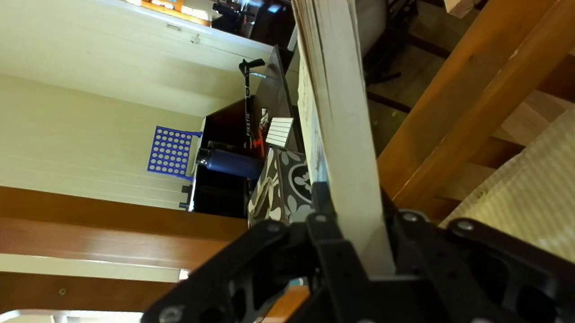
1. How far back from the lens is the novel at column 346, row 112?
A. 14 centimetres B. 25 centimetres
A
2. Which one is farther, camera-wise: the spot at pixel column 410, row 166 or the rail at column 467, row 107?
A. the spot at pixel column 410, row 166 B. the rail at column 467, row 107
A
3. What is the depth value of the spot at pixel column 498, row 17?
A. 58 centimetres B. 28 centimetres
B
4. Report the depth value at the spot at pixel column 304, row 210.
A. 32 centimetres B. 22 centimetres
A
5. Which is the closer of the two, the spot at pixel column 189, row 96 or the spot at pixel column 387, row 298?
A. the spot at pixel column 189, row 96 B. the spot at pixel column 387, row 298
B
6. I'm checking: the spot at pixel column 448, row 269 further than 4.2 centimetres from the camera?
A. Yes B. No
A
